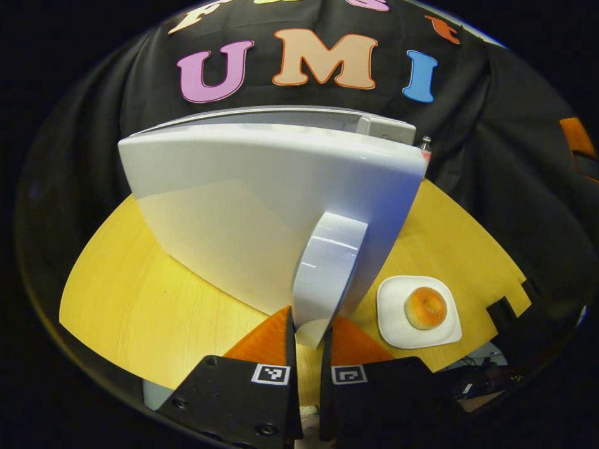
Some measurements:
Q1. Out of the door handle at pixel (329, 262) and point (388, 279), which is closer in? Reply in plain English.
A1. the door handle at pixel (329, 262)

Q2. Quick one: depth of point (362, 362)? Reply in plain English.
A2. Maybe 6.9cm.

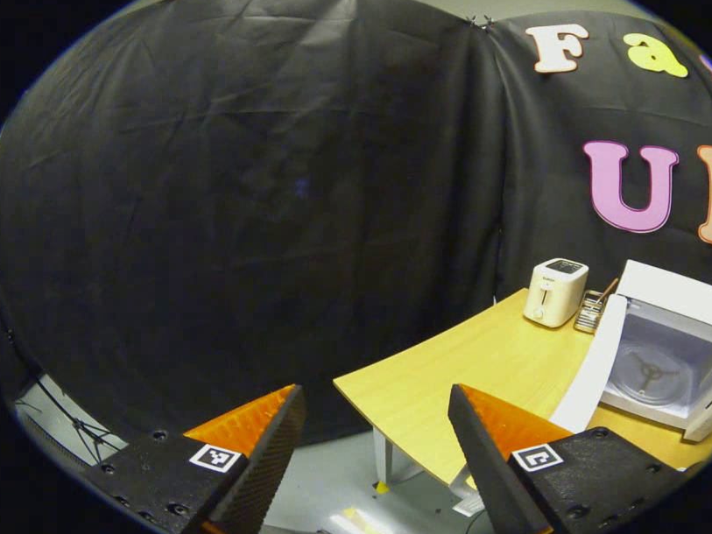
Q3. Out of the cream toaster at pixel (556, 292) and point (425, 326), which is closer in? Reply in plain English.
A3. the cream toaster at pixel (556, 292)

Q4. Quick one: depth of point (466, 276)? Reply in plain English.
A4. Maybe 90.5cm.

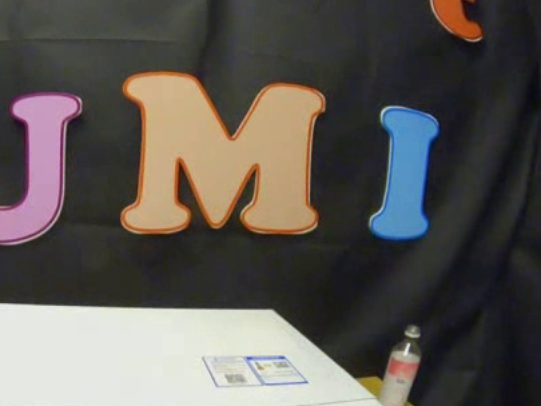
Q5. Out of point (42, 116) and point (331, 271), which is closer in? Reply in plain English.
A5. point (42, 116)

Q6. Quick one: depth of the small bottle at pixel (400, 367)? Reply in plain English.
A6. Maybe 65.1cm.

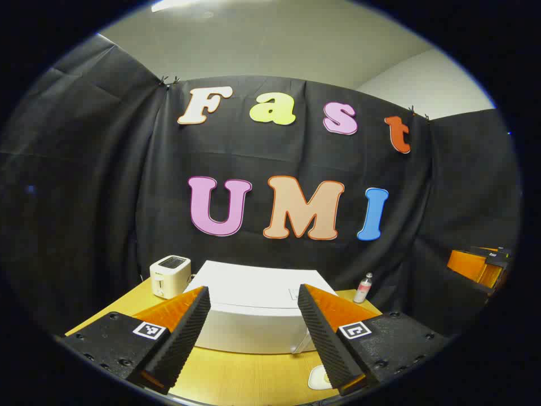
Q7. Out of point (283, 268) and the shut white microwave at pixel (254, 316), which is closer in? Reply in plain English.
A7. the shut white microwave at pixel (254, 316)

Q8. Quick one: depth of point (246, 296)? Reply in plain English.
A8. Maybe 35.7cm.

